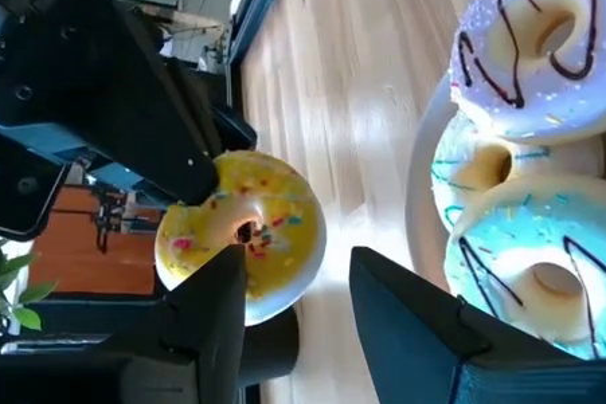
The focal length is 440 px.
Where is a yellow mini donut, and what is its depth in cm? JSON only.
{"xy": [261, 214], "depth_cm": 12.5}
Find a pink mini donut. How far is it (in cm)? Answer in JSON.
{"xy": [573, 53], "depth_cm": 14.9}
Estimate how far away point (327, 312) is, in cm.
40.7
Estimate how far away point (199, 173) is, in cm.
12.1
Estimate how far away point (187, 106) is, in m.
0.15
